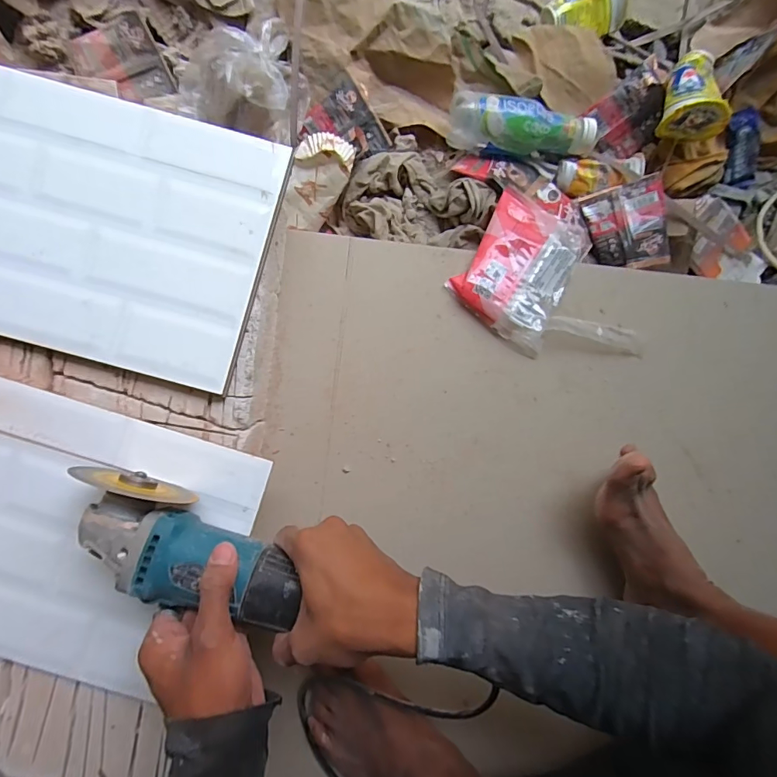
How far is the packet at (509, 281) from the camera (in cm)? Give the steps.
Edges: (553, 214), (488, 327)
Physical size ~ 15.2 cm
Size in pixels = sqrt((553 - 488)**2 + (327 - 214)**2) = 130 px
Focal length ~ 440 px
Distance = focal length * physical size / size in pixels = 440 * 15.2 / 130 = 51.4 cm
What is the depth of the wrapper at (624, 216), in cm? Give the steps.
Edges: (645, 176), (645, 269)
Physical size ~ 11.7 cm
Size in pixels = 269 - 176 = 93 px
Distance = focal length * physical size / size in pixels = 440 * 11.7 / 93 = 55.4 cm
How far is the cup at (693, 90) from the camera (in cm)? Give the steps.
Edges: (694, 50), (694, 141)
Physical size ~ 10.8 cm
Size in pixels = 141 - 50 = 91 px
Distance = focal length * physical size / size in pixels = 440 * 10.8 / 91 = 52.2 cm
